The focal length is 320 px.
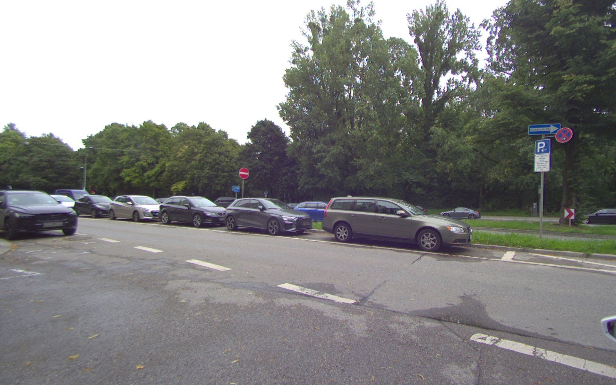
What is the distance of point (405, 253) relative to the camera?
820cm

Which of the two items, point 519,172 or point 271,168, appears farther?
point 271,168

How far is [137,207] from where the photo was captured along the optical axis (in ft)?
57.4

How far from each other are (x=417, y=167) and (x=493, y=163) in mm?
10088

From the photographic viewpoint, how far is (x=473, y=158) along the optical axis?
4075 cm

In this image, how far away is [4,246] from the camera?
8.59 m

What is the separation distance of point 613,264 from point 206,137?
61.0 meters

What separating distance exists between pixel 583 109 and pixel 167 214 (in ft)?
72.6

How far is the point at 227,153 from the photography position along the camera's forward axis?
200 feet

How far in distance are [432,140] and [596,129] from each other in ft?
79.5

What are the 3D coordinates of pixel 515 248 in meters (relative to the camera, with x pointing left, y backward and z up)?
(-5.98, -9.23, -1.51)

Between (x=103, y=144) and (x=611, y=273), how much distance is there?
8373cm

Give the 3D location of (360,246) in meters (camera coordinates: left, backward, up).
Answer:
(-1.43, -9.07, -1.44)

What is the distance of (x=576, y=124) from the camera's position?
16.3 meters

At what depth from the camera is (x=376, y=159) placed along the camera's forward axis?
44698mm

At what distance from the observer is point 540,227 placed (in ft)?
53.0

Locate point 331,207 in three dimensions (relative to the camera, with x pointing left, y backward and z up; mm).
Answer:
(-748, -10933, -402)

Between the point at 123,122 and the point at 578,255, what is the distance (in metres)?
88.9

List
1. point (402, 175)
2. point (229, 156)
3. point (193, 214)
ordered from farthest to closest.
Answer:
point (229, 156), point (402, 175), point (193, 214)

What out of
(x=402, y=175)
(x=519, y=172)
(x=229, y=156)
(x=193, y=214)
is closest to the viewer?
(x=193, y=214)

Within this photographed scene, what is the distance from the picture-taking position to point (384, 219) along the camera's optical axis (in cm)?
976

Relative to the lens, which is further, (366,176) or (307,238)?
(366,176)

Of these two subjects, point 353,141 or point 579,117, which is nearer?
point 579,117
